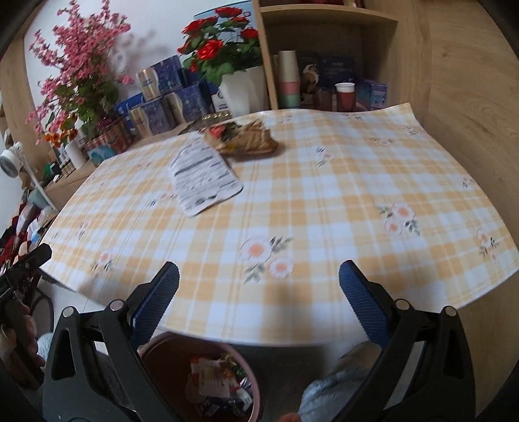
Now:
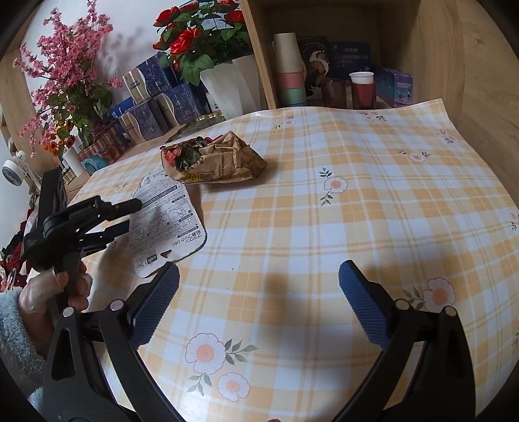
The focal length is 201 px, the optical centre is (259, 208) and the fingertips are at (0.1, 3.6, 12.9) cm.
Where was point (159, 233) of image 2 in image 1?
[204, 186]
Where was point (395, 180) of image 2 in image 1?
[367, 154]
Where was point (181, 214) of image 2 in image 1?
[220, 173]
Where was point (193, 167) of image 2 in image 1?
[233, 140]
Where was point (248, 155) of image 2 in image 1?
[268, 136]
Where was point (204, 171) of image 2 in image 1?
[240, 143]
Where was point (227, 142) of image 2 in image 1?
[256, 125]
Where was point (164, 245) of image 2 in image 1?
[210, 192]
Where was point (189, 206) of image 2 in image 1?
[226, 168]
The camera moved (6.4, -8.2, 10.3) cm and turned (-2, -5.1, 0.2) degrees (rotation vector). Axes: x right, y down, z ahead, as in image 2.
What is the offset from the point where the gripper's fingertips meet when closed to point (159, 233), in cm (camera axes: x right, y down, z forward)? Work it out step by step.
Same point in image 1: (204, 186)
Lens distortion: too large to triangulate
Depth by eye ≈ 23.6 cm
Right of the camera ≈ -13.0 cm
Down from the camera ≈ 3.3 cm
Offset = (right, down, depth) − fingertips = (-13.0, 3.3, 23.6) − (0.1, 3.6, 12.9) = (-13.1, -0.3, 10.7) cm
Would closing now pinch that exact spot? no
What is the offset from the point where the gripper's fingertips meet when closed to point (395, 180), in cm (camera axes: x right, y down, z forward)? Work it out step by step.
Same point in image 1: (367, 154)
Lens distortion: too large to triangulate
Depth by eye ≈ 22.0 cm
Right of the camera ≈ 18.0 cm
Down from the camera ≈ -3.7 cm
Offset = (right, down, depth) − fingertips = (18.0, -3.7, 22.0) − (0.1, 3.6, 12.9) = (17.9, -7.3, 9.1) cm
Would closing now pinch that exact spot? no
